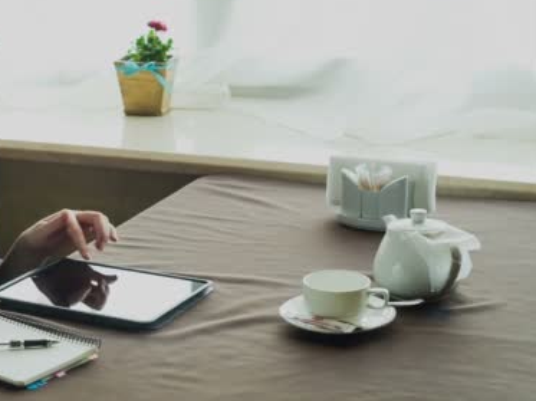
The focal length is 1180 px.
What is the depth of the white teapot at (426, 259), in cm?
147.9
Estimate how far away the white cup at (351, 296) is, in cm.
140.1
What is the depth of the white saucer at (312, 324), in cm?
140.6
